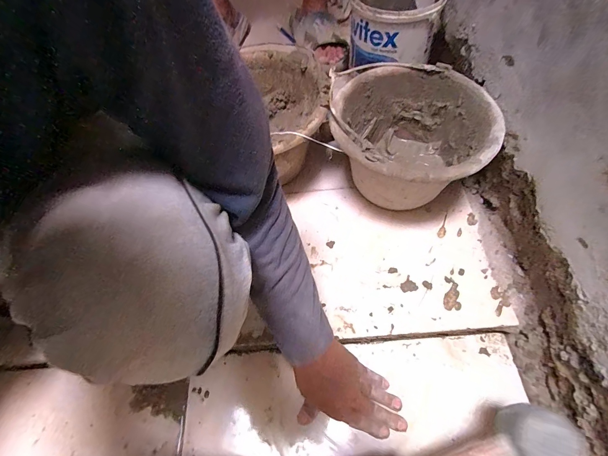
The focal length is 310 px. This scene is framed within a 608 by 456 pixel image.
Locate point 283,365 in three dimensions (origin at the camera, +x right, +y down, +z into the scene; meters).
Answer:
(-0.032, 0.215, 0.490)

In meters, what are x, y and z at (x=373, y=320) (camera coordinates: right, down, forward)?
(0.106, 0.141, 0.477)

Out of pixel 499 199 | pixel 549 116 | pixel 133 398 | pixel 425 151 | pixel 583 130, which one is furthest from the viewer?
pixel 425 151

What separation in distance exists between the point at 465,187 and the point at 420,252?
7.05 inches

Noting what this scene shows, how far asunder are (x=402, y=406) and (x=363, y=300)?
15.7cm

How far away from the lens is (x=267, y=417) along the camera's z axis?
453 millimetres

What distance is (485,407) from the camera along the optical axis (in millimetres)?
446

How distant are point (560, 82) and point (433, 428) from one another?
0.467 metres

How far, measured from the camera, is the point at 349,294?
0.500 meters

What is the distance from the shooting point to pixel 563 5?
36.1 centimetres

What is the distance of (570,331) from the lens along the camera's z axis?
0.395 m

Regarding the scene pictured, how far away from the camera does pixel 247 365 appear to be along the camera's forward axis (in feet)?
1.624

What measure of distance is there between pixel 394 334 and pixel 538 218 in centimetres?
25.4

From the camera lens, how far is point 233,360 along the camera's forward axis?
501 mm

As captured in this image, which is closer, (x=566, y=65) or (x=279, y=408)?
(x=566, y=65)

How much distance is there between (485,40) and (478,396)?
0.554m

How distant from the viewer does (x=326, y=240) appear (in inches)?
21.93

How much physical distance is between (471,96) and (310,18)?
1.672 feet

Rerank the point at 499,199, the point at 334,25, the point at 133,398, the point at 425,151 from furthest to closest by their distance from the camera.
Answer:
the point at 334,25, the point at 425,151, the point at 499,199, the point at 133,398

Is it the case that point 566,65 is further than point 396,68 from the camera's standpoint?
No

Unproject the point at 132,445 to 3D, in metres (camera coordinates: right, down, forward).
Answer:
(-0.248, 0.316, 0.454)

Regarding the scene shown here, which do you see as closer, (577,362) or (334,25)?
(577,362)

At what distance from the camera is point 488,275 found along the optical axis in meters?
0.503
